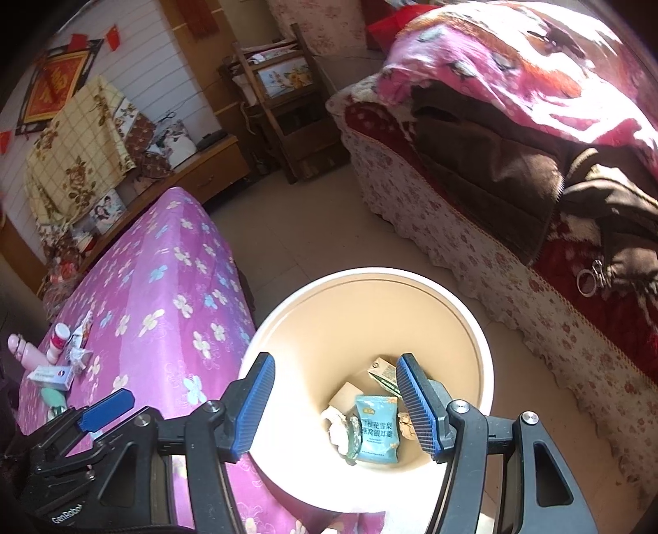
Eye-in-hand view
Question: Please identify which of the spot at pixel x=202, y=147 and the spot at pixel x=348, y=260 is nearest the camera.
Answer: The spot at pixel x=348, y=260.

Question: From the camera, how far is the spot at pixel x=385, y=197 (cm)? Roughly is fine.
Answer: 72 cm.

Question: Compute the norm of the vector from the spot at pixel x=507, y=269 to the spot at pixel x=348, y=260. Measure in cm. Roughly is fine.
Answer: 53 cm.

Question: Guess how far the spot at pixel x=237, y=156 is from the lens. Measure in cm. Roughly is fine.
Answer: 122 cm.

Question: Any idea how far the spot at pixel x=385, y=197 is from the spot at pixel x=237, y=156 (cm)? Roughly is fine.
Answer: 99 cm.

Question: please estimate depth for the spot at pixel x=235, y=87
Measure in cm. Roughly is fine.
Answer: 112 cm.

